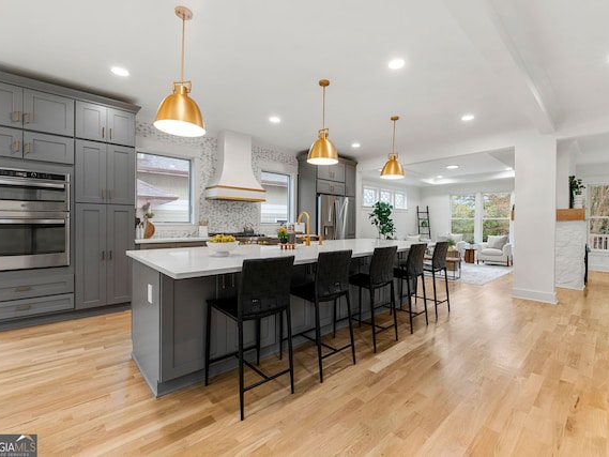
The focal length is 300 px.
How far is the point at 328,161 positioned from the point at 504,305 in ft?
11.0

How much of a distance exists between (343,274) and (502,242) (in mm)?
7904

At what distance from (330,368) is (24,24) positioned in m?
3.70

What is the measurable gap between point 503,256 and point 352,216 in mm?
4615

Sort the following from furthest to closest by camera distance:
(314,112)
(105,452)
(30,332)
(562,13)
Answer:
(314,112) > (30,332) > (562,13) > (105,452)

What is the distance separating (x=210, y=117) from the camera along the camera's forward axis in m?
4.52

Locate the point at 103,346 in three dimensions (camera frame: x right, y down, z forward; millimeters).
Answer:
(-1860, 1091, 2816)

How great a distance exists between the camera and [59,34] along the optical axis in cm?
257

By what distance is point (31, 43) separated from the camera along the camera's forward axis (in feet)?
8.92

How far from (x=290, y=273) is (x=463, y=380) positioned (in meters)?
1.55

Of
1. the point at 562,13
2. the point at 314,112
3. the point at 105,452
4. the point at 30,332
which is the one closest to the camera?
the point at 105,452

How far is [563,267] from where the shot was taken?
5.22 metres

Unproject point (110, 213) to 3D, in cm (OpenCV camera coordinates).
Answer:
(-240, -19, 378)

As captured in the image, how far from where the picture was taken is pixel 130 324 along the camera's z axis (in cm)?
339

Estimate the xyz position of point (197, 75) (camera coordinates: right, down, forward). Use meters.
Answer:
(-1.15, -1.65, 3.24)

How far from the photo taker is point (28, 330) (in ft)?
10.6

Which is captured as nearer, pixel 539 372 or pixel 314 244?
pixel 539 372

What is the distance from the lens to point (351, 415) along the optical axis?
5.97ft

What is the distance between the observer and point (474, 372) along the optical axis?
2327 millimetres

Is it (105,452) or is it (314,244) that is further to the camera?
(314,244)

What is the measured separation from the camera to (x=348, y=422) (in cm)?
176

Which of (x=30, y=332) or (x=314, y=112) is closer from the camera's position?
(x=30, y=332)

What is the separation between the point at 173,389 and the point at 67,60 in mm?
3220
